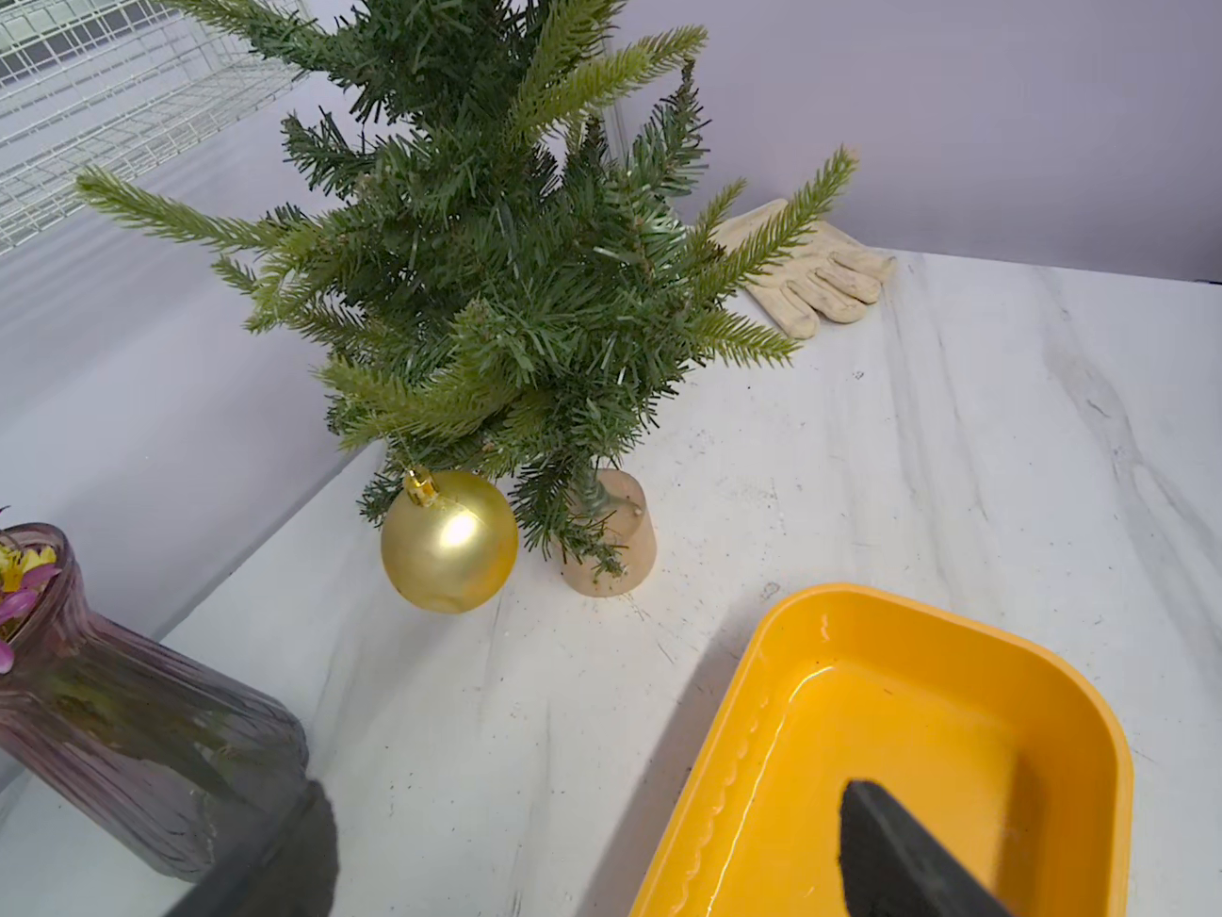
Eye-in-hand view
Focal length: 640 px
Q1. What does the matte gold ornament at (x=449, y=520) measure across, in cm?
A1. 5.5 centimetres.

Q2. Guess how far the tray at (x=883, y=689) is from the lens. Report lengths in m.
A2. 0.372 metres.

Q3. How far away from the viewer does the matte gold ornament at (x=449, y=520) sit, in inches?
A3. 10.0 inches.

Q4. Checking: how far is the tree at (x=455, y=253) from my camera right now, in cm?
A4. 28.5 centimetres.

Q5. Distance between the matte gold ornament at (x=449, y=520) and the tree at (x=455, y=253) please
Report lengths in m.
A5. 0.114 metres.

